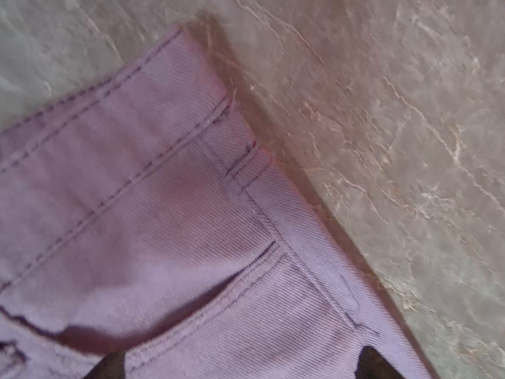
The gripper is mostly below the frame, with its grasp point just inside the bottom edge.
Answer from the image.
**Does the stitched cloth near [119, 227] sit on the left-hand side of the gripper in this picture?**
Yes

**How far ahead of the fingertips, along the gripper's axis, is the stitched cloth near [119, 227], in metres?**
Approx. 0.048 metres

